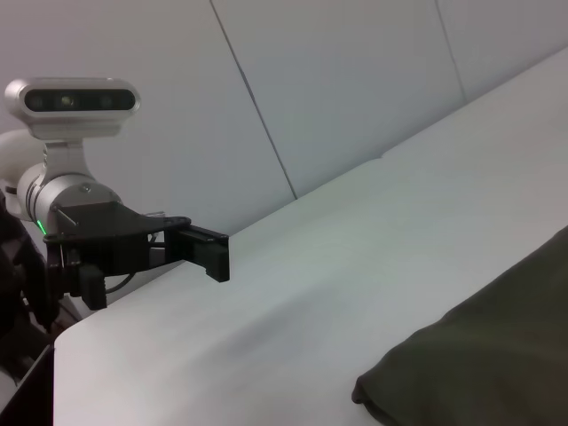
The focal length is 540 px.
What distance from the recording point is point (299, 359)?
479 mm

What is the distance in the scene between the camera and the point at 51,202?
0.414m

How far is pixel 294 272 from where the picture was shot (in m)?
0.656

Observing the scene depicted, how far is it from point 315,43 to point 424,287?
1.766 ft

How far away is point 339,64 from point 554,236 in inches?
21.18

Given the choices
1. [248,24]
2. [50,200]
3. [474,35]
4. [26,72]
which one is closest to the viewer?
[50,200]

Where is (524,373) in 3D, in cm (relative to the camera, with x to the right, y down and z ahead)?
(14.9, 10.0, 34.4)

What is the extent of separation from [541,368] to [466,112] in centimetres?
71.1

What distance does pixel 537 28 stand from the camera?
1061mm

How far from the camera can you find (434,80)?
39.42 inches

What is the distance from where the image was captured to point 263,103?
886 mm

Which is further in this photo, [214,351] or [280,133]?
[280,133]

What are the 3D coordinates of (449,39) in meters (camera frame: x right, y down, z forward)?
(0.294, -0.323, 0.995)

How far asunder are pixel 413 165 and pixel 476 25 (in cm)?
36.1

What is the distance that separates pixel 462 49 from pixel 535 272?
0.676 meters

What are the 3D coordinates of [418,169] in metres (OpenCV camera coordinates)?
(0.194, -0.070, 0.809)

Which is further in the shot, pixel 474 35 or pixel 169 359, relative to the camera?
pixel 474 35

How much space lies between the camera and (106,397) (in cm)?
56.7

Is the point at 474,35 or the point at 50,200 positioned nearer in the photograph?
the point at 50,200

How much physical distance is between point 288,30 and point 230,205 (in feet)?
0.987

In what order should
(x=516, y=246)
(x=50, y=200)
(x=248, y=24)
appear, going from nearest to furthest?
(x=50, y=200) < (x=516, y=246) < (x=248, y=24)

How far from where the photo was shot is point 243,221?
912mm

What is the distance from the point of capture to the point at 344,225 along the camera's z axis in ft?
2.382
